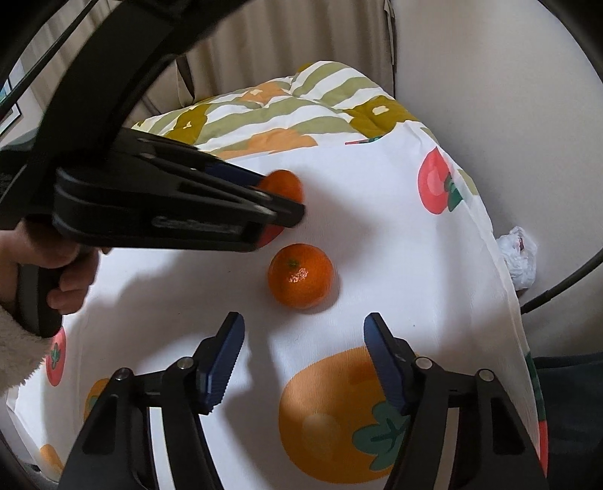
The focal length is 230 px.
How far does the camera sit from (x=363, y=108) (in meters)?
0.594

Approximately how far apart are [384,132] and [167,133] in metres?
0.832

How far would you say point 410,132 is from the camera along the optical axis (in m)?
0.186

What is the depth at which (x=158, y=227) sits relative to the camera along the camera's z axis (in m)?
0.062

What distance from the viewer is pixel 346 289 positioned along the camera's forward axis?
5.56 inches

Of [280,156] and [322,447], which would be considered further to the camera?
[280,156]

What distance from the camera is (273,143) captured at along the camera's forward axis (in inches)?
21.29

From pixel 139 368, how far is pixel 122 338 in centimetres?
3.5

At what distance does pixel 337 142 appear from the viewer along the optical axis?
0.499 meters

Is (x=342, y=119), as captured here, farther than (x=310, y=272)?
Yes

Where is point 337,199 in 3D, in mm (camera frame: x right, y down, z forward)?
(29, -47, 181)

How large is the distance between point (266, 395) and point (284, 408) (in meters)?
0.013

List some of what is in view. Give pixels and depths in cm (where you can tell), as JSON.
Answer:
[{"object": "striped flower quilt", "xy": [286, 109], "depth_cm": 58.2}, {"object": "fuzzy cream sleeve", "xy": [15, 343]}]

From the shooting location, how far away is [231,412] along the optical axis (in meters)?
0.110

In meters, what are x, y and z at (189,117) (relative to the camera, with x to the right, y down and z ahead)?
(-0.441, -0.554, 0.713)

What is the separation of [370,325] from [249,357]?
0.241ft

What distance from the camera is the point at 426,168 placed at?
16.6 cm

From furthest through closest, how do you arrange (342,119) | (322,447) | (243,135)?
(243,135) > (342,119) > (322,447)
